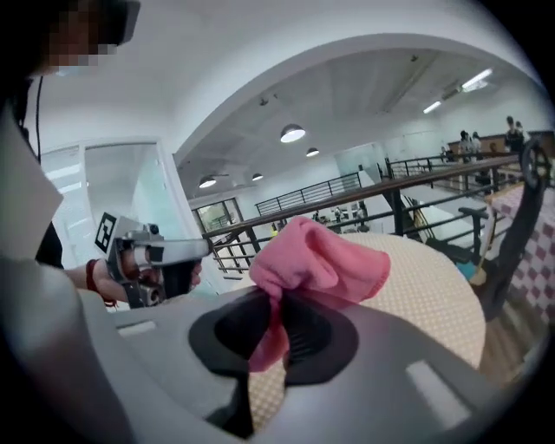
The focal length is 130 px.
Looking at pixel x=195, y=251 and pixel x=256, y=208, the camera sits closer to pixel x=195, y=251.
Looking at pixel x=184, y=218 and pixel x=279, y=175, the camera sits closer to pixel x=184, y=218.
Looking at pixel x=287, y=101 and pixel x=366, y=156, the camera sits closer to pixel x=287, y=101.
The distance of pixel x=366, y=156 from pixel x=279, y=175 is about 5.32 m.
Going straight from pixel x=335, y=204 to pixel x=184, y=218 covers 1.87 m.
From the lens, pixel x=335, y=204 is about 1.01 m away.
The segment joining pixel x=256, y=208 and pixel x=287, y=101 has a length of 6.34 m.
